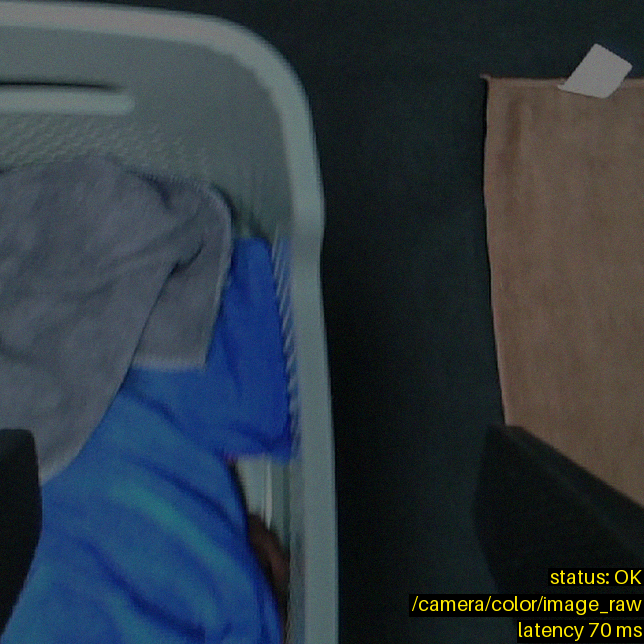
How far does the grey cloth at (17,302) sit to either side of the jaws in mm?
Left 124 millimetres
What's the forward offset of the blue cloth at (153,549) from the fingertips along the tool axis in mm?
161 millimetres
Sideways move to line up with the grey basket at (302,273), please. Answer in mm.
Right 18 millimetres
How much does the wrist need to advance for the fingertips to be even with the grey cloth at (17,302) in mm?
234 millimetres
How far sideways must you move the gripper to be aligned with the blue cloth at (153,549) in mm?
Left 48 millimetres
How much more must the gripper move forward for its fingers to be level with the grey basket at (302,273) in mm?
130 millimetres
